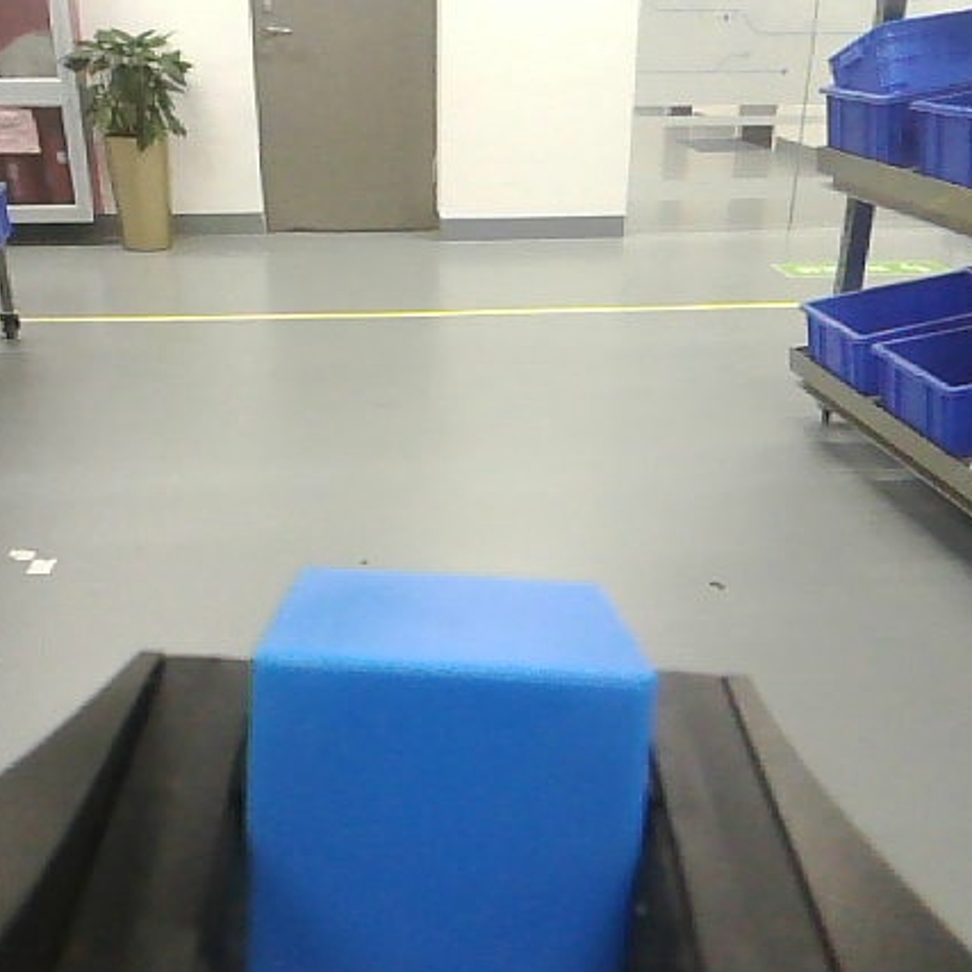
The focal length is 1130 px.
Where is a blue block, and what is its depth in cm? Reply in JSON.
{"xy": [451, 727], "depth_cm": 8.9}
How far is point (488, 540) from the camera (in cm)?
238.4
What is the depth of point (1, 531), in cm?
245.7
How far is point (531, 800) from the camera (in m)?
0.092
